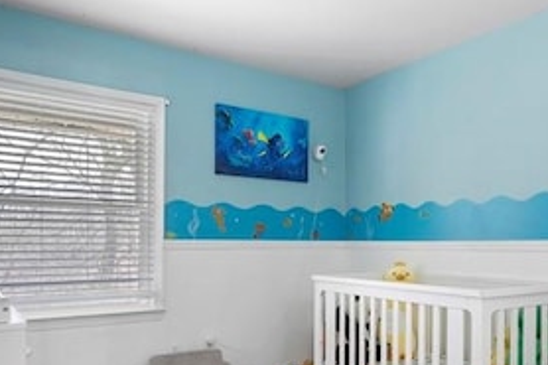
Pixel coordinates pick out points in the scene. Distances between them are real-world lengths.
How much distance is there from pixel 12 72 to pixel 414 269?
2.35 m

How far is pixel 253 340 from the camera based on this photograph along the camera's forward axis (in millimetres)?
3459

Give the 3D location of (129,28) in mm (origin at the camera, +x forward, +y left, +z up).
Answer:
(3203, 711, 792)

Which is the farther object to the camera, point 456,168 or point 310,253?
point 310,253

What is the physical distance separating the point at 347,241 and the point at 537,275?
65.1 inches

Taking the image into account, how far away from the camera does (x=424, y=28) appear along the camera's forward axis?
112 inches

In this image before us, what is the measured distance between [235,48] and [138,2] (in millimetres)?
648

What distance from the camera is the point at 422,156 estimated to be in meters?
3.20

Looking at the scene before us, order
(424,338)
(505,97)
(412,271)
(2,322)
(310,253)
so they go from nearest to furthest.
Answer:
(2,322), (424,338), (505,97), (412,271), (310,253)

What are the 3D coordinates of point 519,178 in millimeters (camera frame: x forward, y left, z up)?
(2533, -1252, 28)

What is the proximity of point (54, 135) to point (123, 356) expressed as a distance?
48.1 inches

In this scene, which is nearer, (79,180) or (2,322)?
(2,322)

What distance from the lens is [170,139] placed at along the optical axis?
3.37 metres

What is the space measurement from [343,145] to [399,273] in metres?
1.39

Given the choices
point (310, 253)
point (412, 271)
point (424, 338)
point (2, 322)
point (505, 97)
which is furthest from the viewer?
point (310, 253)

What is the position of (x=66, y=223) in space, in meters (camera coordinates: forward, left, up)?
(3.13, 1.04, -0.24)

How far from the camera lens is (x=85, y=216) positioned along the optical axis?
3173 millimetres

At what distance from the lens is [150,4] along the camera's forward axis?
2.87m

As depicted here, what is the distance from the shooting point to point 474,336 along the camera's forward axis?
73.3 inches

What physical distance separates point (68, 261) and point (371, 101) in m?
2.09

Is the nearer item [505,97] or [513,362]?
[513,362]

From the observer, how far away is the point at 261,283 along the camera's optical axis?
352cm

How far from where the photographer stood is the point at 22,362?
1.74 meters
